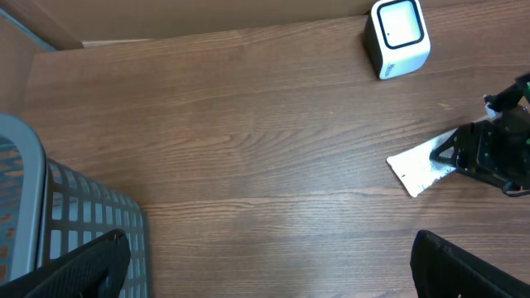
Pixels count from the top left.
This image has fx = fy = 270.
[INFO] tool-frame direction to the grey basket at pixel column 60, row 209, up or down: Down.
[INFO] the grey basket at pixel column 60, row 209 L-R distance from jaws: Left by 0.208 metres.
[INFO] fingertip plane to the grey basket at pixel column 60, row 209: 0.143 metres.
